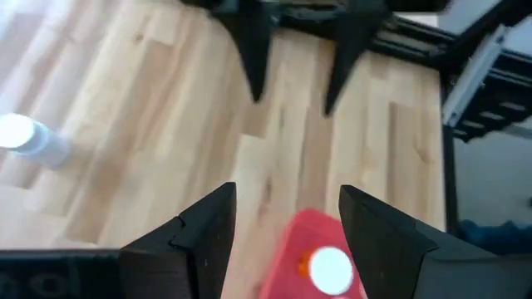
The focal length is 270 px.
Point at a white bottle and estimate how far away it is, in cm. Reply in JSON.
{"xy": [28, 138], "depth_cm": 26.3}
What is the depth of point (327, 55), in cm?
44.6
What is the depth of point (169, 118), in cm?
36.6
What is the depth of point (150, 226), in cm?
32.1
